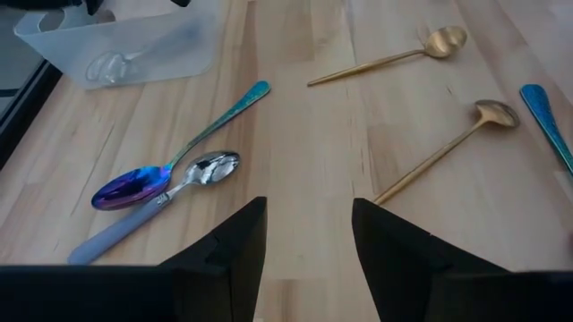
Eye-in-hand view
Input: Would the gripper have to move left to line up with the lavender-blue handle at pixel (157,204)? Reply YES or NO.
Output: YES.
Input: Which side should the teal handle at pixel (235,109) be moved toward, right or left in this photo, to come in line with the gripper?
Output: Right.
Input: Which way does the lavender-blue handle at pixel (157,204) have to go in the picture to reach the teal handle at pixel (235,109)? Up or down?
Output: Up.
